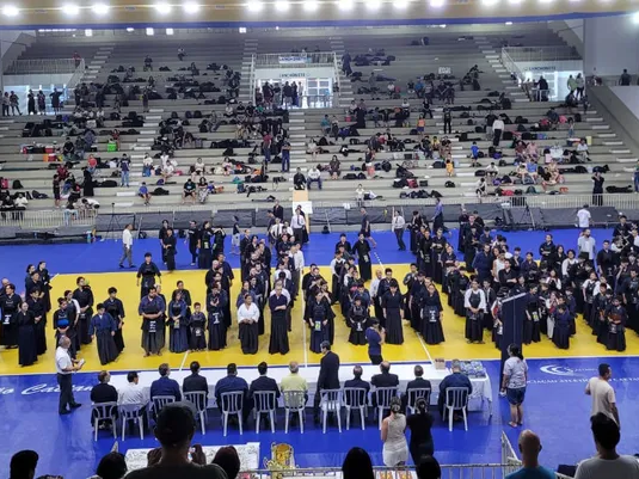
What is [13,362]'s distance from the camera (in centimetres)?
1846

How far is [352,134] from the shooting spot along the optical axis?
43.2 m

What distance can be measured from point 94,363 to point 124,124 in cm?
2801

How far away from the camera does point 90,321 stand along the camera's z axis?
19119mm

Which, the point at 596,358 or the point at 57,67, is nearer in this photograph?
the point at 596,358

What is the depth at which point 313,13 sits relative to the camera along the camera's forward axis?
33.3 meters

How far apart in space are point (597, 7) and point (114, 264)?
857 inches

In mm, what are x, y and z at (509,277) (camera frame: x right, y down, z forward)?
(4520, 911, 20790)

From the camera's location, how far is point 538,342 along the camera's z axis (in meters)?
19.4

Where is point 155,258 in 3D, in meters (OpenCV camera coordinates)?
(-5.69, 0.66, 29.93)

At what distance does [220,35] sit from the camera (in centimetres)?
5553

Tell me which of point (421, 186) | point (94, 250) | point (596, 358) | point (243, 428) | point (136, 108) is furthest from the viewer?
point (136, 108)

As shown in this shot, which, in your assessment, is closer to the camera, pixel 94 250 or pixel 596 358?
pixel 596 358

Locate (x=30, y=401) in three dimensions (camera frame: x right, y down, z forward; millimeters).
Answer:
(-5383, 3026, 15952)

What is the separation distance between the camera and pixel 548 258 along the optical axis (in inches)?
907

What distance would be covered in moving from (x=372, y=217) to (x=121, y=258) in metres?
10.8

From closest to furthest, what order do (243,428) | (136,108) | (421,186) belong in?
(243,428) < (421,186) < (136,108)

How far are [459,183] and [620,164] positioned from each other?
25.2 ft

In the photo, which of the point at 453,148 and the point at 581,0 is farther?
the point at 453,148

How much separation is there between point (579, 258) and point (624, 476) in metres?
17.4

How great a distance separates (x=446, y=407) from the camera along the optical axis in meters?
14.4

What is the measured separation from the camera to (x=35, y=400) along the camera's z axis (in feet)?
52.5

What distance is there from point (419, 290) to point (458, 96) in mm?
29993
